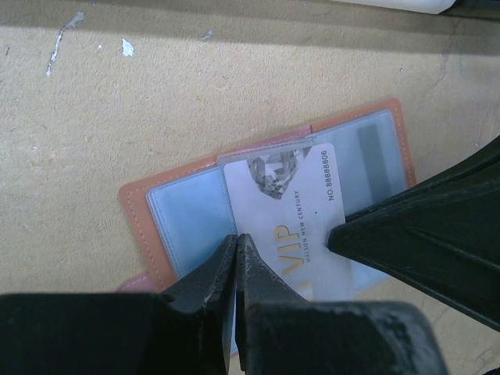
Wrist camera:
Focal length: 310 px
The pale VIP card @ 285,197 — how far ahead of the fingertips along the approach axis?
20 millimeters

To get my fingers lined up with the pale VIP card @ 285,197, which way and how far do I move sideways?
Right 24 millimeters

